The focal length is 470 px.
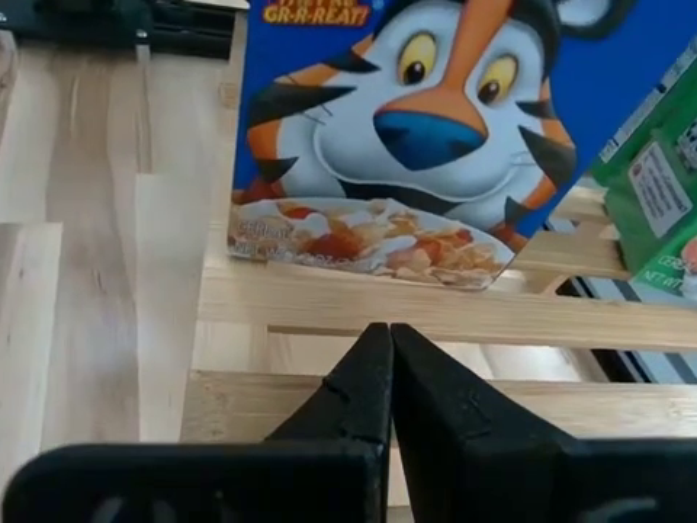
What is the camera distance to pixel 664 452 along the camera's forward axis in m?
0.035

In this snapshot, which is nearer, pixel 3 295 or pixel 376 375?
pixel 376 375

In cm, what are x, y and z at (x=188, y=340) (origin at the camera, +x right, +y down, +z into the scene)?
(-9.0, 4.5, 26.5)

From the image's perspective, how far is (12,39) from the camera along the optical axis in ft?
1.208

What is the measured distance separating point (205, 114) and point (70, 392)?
0.779 ft

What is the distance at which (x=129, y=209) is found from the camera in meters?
0.306

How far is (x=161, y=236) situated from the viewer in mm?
302

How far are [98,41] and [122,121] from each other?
0.305ft

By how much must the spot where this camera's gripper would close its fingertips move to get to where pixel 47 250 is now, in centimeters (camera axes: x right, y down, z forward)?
(-18.7, -2.5, 16.5)

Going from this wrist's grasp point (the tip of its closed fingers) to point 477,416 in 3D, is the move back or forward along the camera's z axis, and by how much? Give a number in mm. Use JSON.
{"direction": "back", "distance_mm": 45}

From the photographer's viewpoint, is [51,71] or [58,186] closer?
[58,186]

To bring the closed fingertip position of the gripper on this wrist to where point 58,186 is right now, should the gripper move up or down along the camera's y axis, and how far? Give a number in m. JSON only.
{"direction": "up", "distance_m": 0.067}

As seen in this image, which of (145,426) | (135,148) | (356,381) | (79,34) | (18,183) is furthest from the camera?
(79,34)

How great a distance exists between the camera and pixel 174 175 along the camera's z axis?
0.334m

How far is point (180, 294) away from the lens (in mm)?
281

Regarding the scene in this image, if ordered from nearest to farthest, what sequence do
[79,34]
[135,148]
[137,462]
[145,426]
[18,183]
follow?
[137,462] < [145,426] < [18,183] < [135,148] < [79,34]

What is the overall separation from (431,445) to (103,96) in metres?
0.385

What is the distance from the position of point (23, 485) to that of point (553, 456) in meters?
0.041

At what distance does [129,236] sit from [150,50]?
205 mm

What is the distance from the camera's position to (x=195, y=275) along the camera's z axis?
29.1cm

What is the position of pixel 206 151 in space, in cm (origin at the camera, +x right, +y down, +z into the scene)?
(-10.7, -8.3, 35.6)

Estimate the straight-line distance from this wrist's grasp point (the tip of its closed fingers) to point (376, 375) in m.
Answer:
0.032

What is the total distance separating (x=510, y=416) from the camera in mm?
64

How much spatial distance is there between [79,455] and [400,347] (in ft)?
0.207

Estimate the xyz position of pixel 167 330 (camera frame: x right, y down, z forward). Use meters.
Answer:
(-0.102, 0.039, 0.265)

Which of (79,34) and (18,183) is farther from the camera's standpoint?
(79,34)

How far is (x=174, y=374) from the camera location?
0.252m
